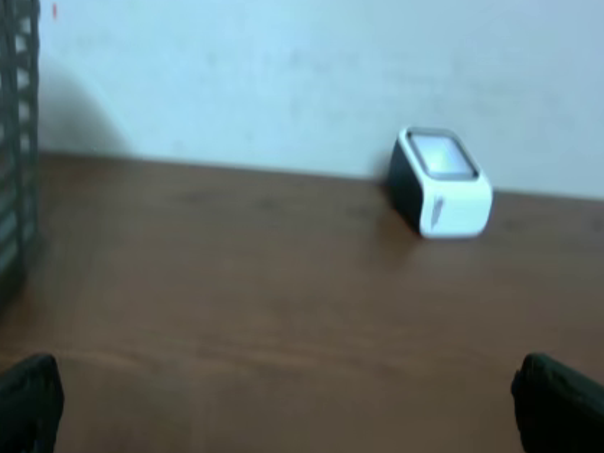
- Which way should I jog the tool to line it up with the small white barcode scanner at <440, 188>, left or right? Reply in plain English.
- In the photo, the small white barcode scanner at <440, 188> is found to the right of the gripper.
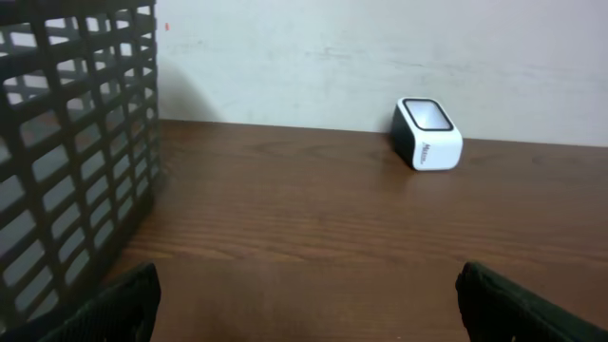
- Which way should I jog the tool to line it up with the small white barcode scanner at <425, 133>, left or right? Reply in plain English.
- In the photo, the small white barcode scanner at <425, 133> is found to the right of the gripper.
